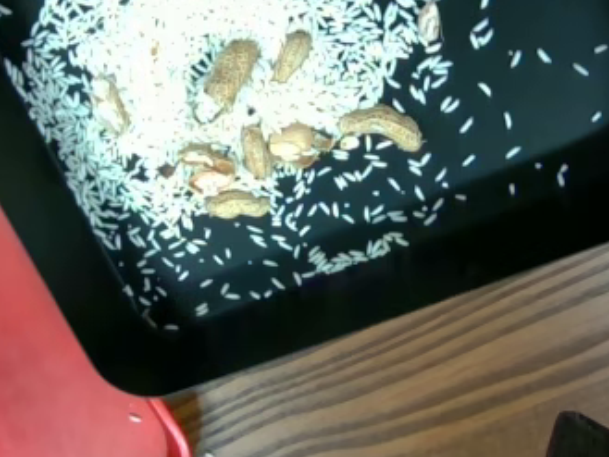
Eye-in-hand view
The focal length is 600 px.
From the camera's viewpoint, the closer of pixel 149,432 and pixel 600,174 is pixel 600,174.
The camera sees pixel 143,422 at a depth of 11.7 inches.
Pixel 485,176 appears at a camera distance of 10.0 inches.
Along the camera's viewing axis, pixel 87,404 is 11.6 inches out.
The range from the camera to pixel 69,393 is 11.5 inches.
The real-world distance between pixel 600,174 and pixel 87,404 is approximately 10.1 inches.
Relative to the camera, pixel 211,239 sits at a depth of 10.4 inches.
